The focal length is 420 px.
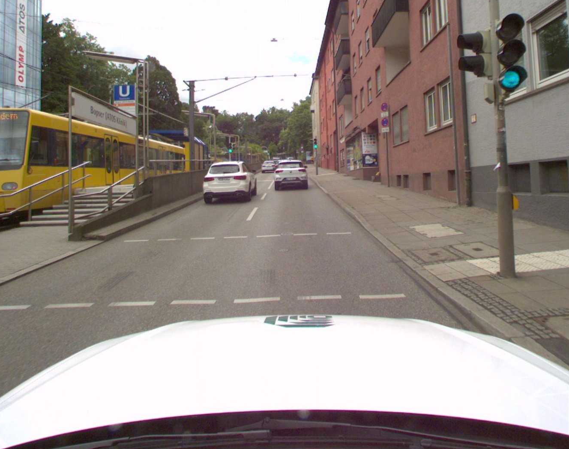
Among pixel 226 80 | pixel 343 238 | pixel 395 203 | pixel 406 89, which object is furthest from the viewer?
pixel 226 80

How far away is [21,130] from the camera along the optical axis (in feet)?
40.2

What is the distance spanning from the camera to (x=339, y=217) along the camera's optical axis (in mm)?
11239

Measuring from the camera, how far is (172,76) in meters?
74.8

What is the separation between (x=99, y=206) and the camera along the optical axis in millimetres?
12475

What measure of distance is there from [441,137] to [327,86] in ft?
109

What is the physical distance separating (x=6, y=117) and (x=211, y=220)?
22.8 ft

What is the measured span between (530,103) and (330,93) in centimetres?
3482

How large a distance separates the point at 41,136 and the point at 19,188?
1.92 m

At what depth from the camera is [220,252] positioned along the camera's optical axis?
7505 millimetres

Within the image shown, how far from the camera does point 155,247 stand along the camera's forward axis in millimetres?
8345

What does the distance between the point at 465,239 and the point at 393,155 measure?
35.9ft

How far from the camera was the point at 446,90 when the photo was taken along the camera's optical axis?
12124 millimetres

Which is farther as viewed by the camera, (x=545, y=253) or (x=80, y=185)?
(x=80, y=185)

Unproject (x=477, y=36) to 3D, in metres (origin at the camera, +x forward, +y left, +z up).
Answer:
(4.65, -2.32, 2.21)

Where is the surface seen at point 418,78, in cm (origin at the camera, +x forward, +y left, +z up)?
(1346, -456, 487)

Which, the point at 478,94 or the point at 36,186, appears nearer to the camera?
the point at 478,94

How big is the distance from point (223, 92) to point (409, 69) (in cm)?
931

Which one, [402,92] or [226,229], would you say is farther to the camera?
[402,92]

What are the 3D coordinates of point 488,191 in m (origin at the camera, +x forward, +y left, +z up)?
(9.26, -4.60, 0.73)

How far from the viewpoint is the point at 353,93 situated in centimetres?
2679

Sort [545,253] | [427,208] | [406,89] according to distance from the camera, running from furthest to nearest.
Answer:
[406,89] → [427,208] → [545,253]

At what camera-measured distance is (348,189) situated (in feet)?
63.3
